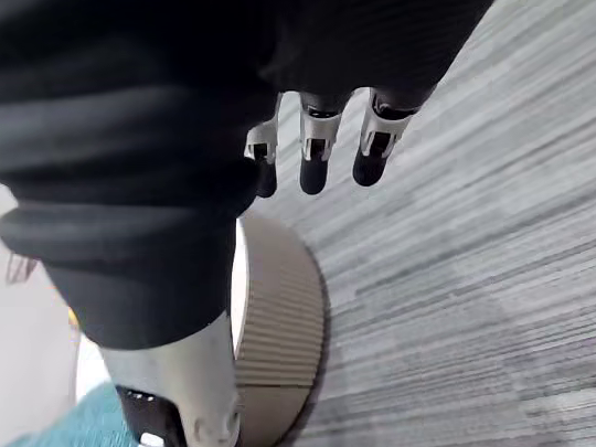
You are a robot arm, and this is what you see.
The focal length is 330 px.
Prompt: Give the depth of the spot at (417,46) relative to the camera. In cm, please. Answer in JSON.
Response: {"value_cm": 7.0}

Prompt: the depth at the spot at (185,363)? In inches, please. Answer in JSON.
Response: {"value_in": 2.8}

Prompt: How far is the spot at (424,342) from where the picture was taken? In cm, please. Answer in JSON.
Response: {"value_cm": 58.0}

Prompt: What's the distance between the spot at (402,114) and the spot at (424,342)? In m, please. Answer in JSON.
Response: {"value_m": 0.545}

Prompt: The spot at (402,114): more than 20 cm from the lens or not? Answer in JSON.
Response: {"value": false}

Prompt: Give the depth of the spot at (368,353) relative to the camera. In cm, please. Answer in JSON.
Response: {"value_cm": 63.1}

